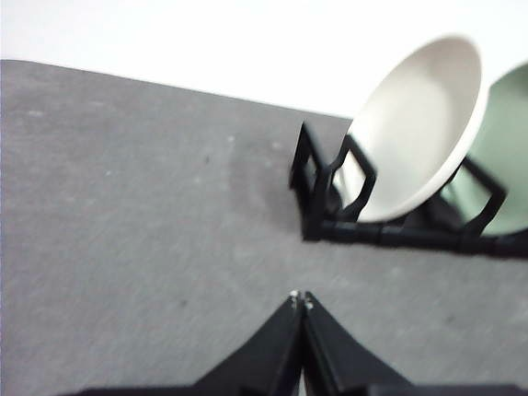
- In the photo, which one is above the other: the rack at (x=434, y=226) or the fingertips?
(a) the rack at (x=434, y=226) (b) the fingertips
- (a) the rack at (x=434, y=226)
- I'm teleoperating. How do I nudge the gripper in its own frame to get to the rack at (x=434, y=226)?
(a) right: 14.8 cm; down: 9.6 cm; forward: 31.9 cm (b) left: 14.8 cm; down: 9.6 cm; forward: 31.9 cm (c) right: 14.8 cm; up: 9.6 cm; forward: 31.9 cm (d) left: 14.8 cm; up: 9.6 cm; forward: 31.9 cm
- (a) right: 14.8 cm; down: 9.6 cm; forward: 31.9 cm
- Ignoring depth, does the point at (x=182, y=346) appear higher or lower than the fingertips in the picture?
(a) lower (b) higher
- (a) lower
